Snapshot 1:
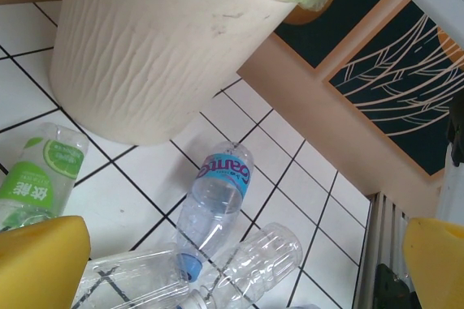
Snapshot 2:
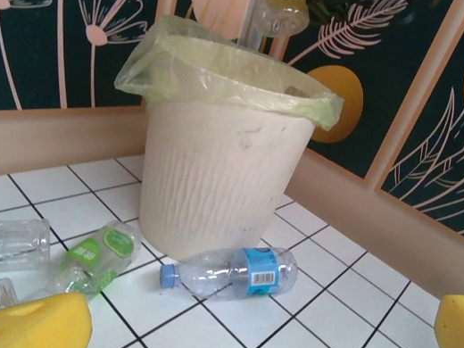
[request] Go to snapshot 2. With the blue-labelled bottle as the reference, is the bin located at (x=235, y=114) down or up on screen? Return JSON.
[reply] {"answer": "up"}
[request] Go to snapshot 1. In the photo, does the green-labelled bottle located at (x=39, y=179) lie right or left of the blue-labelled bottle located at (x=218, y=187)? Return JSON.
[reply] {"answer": "left"}
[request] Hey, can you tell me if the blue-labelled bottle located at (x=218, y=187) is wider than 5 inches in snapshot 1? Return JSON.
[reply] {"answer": false}
